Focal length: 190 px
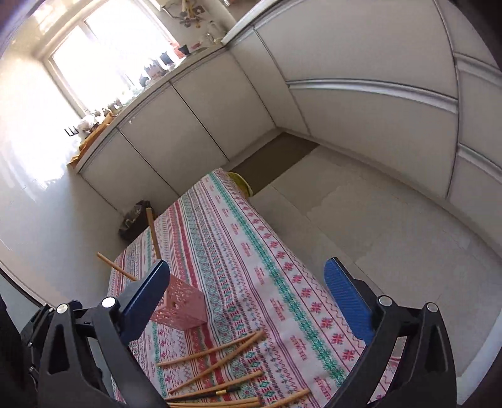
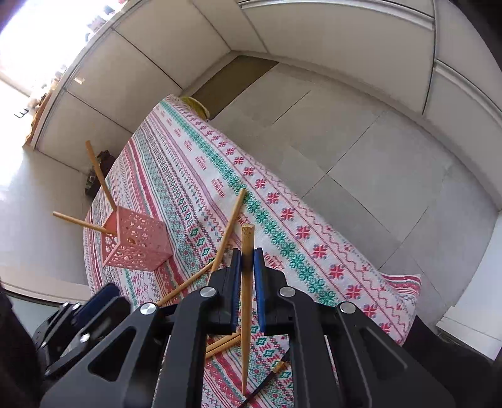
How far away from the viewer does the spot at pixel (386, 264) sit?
Around 0.384 m
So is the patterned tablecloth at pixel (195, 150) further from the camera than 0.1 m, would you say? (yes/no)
Yes
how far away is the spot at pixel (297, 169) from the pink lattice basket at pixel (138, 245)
Around 0.487 m
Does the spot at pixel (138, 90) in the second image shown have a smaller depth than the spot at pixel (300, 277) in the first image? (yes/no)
No
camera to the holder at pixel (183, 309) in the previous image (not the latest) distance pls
Around 0.271 m
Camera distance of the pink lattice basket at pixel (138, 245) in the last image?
Around 0.234 m
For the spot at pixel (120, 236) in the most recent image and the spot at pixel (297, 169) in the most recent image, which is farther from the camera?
The spot at pixel (297, 169) in the most recent image
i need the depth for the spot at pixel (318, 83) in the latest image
Around 0.634 m
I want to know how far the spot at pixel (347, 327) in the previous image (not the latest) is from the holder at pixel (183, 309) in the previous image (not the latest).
Around 0.245 m
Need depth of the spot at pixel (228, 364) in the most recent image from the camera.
Around 0.190 m
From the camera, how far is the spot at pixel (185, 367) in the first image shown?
Around 0.246 m
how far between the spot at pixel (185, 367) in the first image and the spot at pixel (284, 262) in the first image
Around 0.268 m
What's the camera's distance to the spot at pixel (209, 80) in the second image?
Around 1.011 m
